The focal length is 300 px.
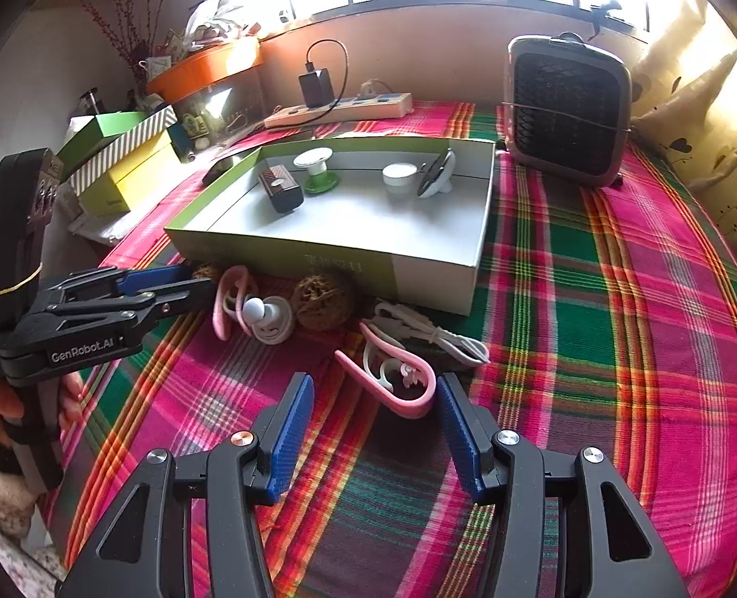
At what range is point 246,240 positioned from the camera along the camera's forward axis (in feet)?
0.554

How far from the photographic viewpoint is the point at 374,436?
0.117 metres

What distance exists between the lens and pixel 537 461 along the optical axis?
0.200 ft

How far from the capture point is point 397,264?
0.444ft

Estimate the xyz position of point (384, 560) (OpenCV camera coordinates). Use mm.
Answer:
(6, 99, 82)

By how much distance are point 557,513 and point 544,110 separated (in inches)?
10.64

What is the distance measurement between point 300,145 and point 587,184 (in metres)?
0.276

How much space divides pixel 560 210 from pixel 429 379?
0.177 metres

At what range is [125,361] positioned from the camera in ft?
0.555

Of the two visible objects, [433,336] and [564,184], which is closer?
[433,336]

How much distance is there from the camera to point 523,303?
0.146m

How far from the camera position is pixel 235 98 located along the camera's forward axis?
19.70 inches

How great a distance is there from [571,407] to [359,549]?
107mm

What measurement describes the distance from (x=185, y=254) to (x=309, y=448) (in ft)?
0.656

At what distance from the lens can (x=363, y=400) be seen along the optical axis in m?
0.129

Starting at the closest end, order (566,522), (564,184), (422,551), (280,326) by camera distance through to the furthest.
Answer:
(566,522), (422,551), (280,326), (564,184)

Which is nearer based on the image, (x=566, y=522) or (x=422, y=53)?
(x=566, y=522)

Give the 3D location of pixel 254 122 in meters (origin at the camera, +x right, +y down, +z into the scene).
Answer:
(-0.262, -0.406, 0.574)

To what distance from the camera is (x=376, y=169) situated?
25.9 cm

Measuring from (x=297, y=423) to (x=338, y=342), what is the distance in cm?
6.4

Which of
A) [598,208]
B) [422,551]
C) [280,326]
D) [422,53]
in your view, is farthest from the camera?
[422,53]

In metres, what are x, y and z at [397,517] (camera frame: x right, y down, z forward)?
(0.011, 0.084, 0.093)

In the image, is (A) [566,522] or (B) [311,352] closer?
(A) [566,522]
